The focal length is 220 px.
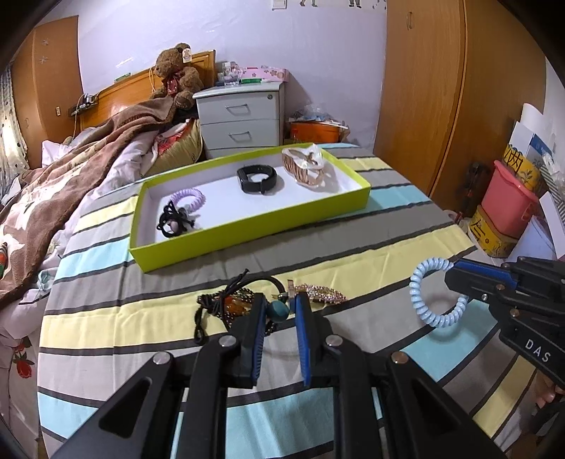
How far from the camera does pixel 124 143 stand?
1.935 feet

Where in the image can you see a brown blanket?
(71, 169)

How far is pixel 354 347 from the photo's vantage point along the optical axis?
0.074 metres

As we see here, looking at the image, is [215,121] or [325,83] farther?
[325,83]

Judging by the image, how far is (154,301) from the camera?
0.173 metres

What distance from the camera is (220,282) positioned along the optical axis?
19.1 centimetres

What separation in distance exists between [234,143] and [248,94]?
0.853 ft

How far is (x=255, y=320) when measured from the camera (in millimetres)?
92

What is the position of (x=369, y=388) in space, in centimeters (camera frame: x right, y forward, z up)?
(2.8, 5.3, -4.6)

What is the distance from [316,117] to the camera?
1.156 meters

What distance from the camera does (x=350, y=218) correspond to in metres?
0.251

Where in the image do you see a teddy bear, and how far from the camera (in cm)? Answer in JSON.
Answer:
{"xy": [176, 73], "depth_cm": 81.3}

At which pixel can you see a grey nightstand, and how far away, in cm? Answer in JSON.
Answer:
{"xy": [244, 117], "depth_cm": 87.3}

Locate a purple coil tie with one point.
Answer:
[188, 197]

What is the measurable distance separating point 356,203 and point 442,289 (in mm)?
145

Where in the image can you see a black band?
(259, 178)

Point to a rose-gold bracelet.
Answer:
(307,167)

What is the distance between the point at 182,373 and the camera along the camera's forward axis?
64mm

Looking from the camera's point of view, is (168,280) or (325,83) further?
(325,83)

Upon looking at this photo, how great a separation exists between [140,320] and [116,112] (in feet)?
6.299

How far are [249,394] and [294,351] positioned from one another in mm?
47

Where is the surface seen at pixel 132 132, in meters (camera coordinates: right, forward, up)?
(-0.575, 0.625, 0.432)

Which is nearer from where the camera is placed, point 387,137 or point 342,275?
point 342,275
